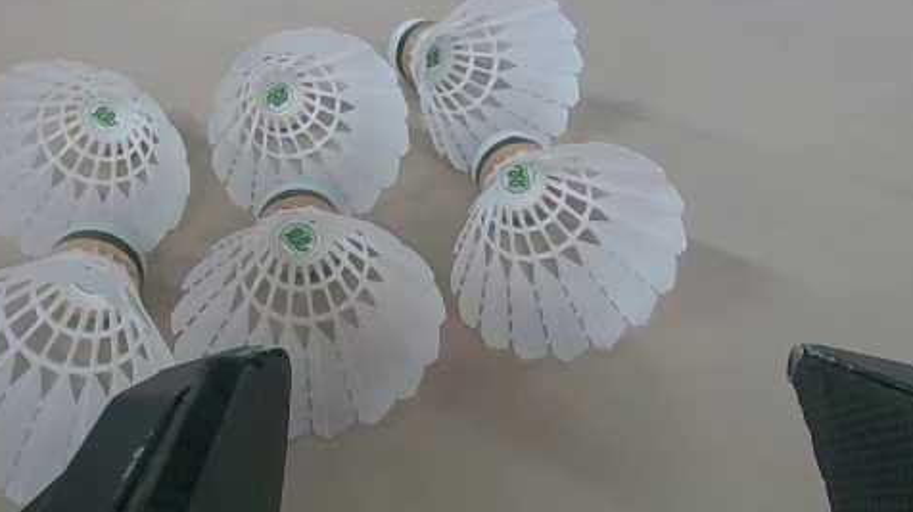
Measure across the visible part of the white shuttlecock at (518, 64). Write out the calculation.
Physical size ≈ 5.7 cm
Endpoints: (421, 103), (575, 42)
Apparent size = √((575 − 421)² + (103 − 42)²) = 166 px
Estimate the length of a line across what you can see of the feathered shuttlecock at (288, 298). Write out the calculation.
Physical size ≈ 6.0 cm
Endpoints: (215, 248), (415, 386)
Apparent size = √((415 − 215)² + (386 − 248)²) = 243 px
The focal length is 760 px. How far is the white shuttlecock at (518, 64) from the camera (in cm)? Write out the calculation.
Distance = focal length × physical size ÷ apparent size = 760 × 5.7 ÷ 166 = 26.1 cm
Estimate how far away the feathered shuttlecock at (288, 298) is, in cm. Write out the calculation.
Distance = focal length × physical size ÷ apparent size = 760 × 6.0 ÷ 243 = 18.8 cm
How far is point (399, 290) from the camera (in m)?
0.191
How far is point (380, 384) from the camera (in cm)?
18.6
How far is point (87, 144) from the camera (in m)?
0.219
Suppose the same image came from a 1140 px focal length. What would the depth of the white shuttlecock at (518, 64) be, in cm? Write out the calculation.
Distance = focal length × physical size ÷ apparent size = 1140 × 5.7 ÷ 166 = 39.1 cm
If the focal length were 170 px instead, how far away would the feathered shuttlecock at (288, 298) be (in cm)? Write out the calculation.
Distance = focal length × physical size ÷ apparent size = 170 × 6.0 ÷ 243 = 4.2 cm
